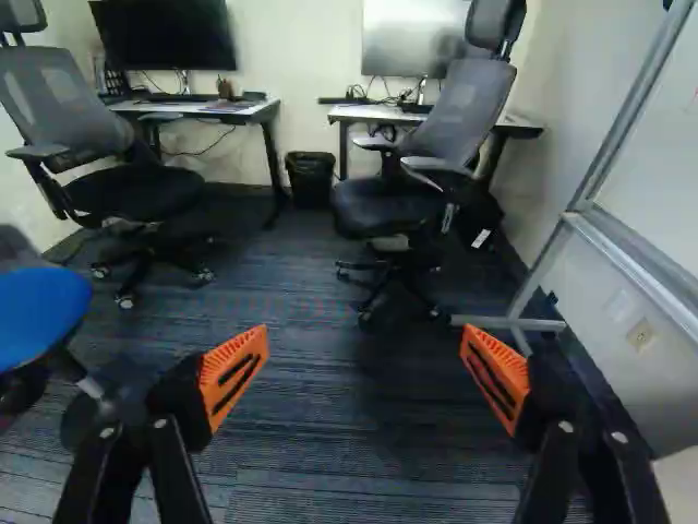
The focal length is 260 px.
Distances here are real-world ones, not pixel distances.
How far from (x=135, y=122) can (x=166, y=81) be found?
0.677 m

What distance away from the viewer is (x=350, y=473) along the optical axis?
0.835m

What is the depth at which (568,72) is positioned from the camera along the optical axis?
129.3 centimetres

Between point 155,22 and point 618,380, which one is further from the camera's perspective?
point 155,22

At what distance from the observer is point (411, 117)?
4.987 ft

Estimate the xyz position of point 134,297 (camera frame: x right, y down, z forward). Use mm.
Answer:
(-1162, 129, 1343)

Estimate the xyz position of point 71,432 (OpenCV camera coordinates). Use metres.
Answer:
(-0.946, 0.529, 0.820)

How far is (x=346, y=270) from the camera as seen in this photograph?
5.293 ft

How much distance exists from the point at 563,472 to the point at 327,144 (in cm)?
228.7

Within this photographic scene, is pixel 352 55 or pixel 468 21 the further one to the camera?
pixel 352 55

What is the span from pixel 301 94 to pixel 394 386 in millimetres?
2005

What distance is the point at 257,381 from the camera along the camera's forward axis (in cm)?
105.3

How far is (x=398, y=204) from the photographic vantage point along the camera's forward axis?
1.120 metres

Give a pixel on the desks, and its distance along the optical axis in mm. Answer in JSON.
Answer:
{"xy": [207, 107], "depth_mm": 1534}

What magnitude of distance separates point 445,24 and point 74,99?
1938 millimetres

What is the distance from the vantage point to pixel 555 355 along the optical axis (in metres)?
1.196

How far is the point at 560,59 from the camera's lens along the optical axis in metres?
1.354

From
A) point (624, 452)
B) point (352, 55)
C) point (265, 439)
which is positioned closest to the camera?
point (624, 452)
